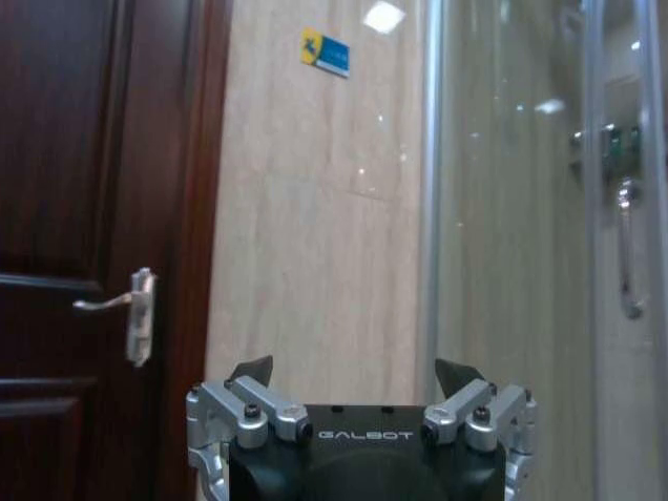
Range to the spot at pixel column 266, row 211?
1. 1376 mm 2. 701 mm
2. 701 mm
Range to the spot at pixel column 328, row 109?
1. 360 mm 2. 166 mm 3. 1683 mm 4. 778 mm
4. 778 mm
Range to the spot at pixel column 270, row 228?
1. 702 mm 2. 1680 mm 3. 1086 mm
1. 702 mm
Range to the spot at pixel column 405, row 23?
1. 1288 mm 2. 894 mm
2. 894 mm
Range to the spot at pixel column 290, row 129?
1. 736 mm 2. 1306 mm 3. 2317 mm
1. 736 mm
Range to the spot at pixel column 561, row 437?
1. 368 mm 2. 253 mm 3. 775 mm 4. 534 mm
4. 534 mm
